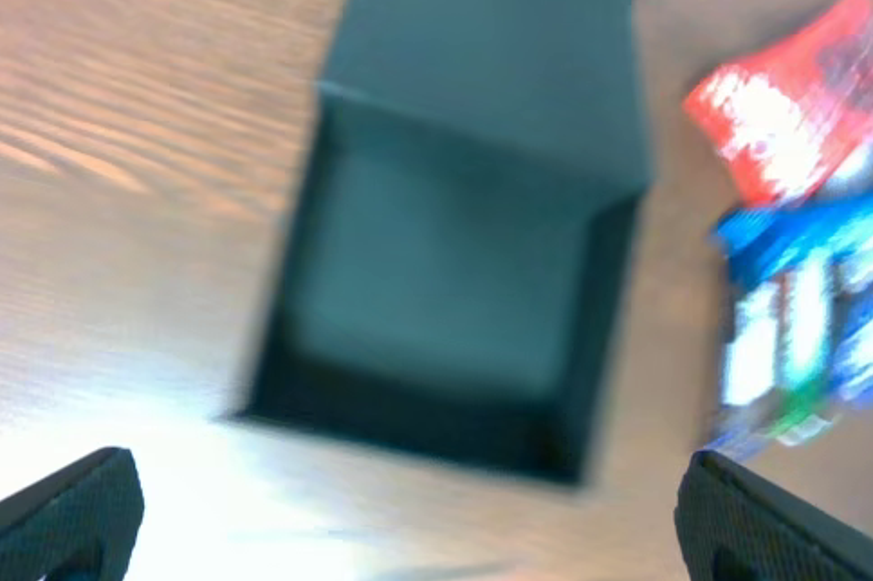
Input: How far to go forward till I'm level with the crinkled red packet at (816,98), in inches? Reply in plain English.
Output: The remaining forward travel before the fingers are even with the crinkled red packet at (816,98) is 13.5 inches.
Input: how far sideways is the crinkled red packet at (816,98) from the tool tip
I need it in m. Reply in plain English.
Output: Seen from the wrist camera, the crinkled red packet at (816,98) is offset from the fingertips by 0.284 metres to the right.
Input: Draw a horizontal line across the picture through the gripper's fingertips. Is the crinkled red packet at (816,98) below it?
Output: No.
